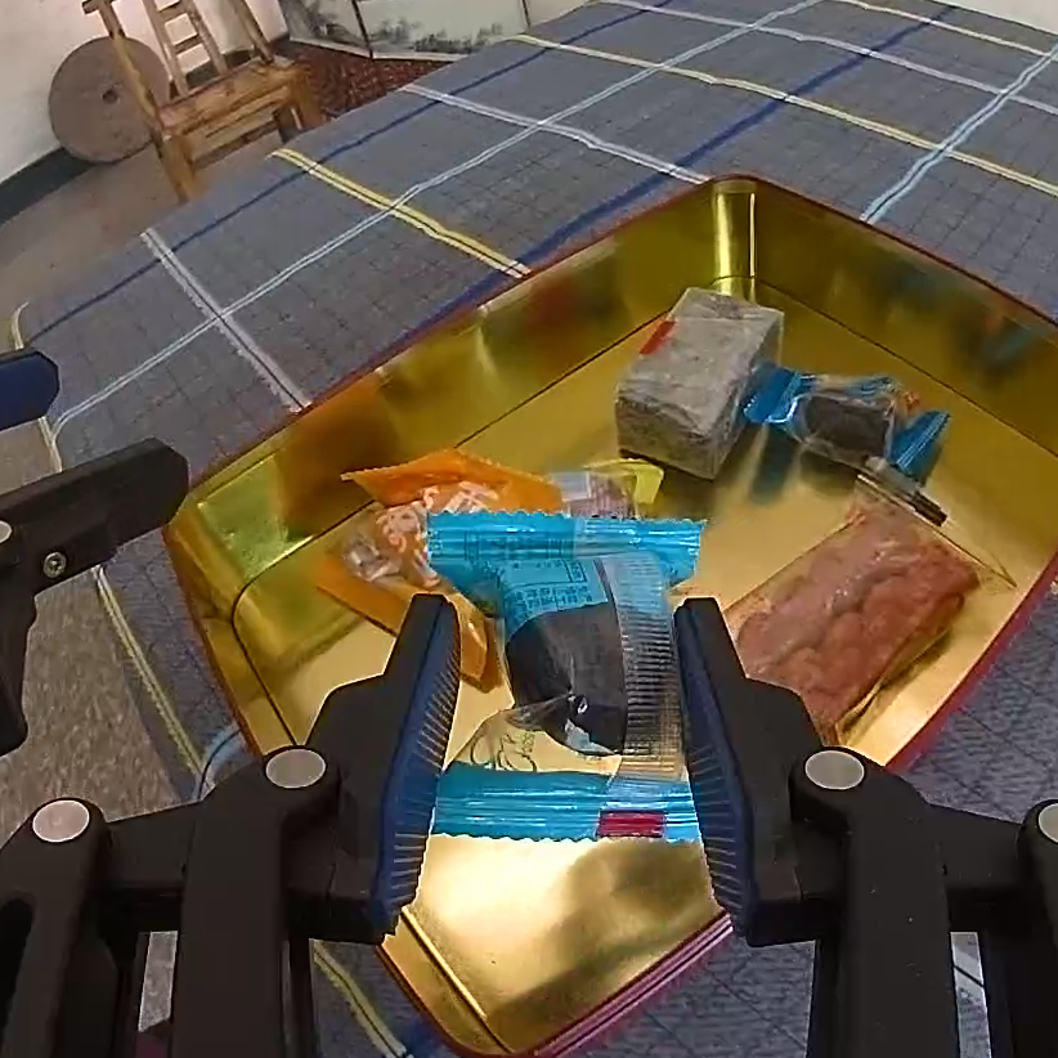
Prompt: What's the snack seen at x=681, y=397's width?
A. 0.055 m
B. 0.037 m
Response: B

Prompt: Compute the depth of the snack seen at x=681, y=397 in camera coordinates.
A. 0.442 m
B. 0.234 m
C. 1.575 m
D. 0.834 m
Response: B

